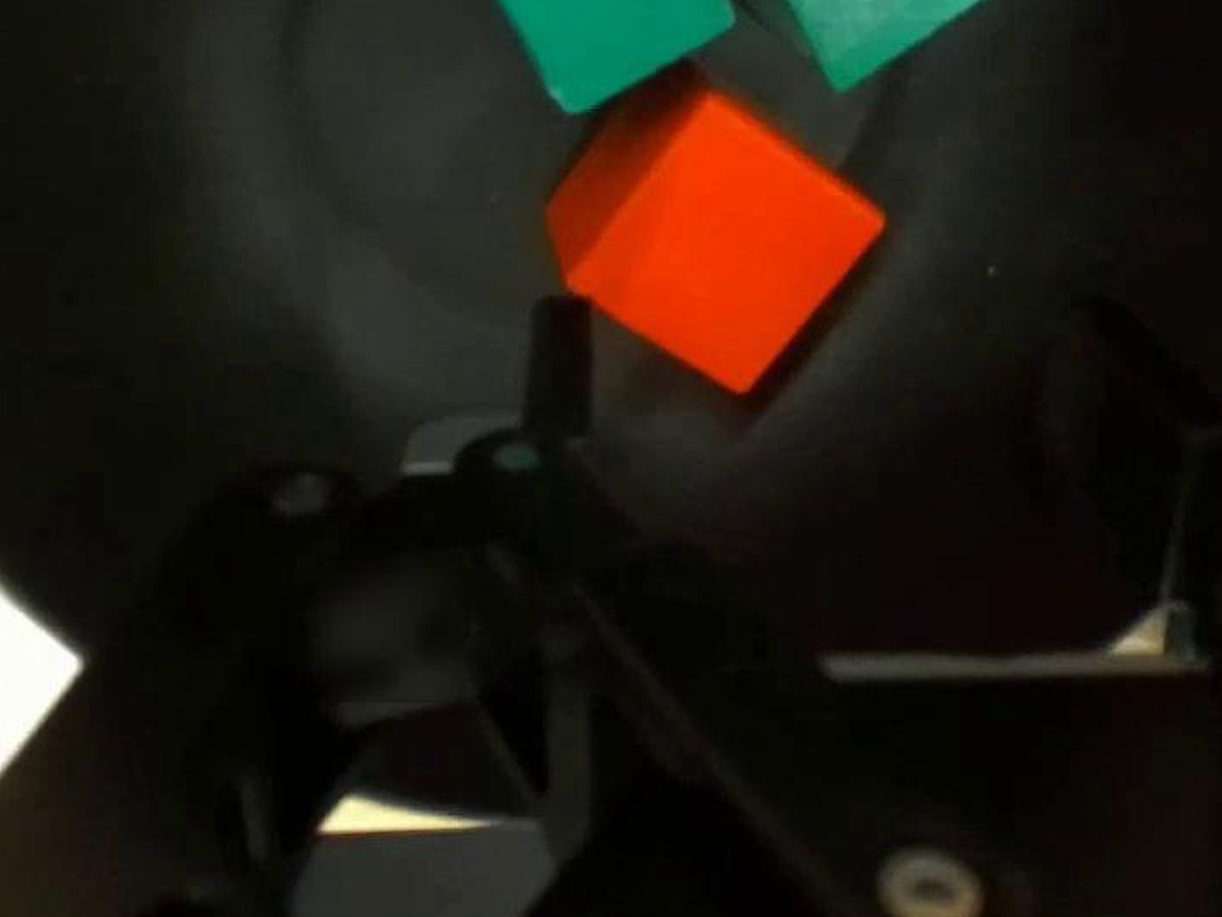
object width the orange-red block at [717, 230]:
4.1 cm
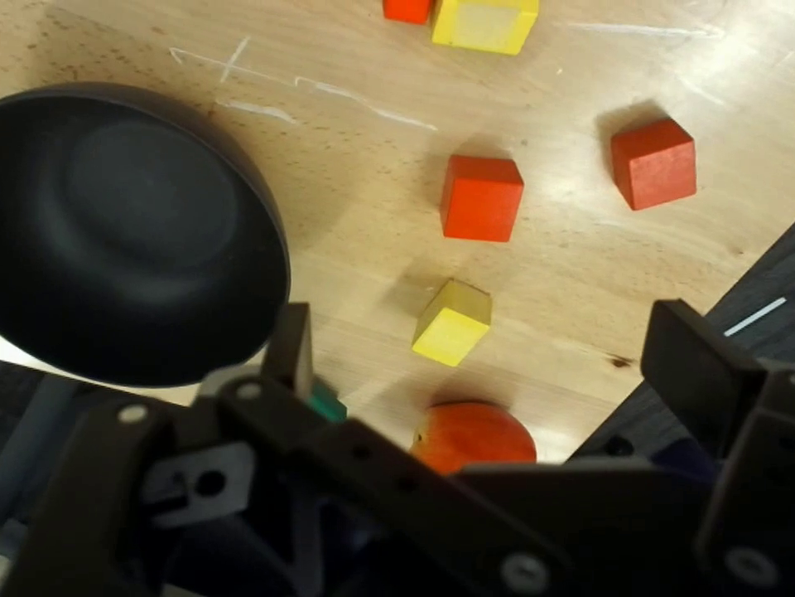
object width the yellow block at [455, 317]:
3.7 cm
